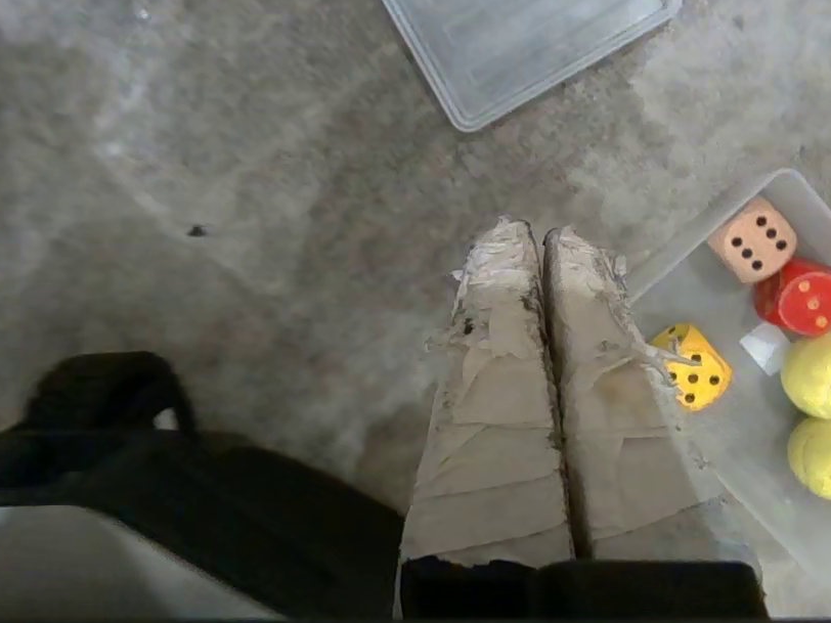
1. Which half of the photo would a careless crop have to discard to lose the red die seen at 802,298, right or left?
Right.
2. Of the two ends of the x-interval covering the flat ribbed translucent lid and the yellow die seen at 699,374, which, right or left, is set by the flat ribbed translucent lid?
Left.
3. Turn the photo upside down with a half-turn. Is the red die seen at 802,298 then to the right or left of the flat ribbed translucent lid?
Left.
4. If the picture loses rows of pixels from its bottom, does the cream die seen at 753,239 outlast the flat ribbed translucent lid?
No.
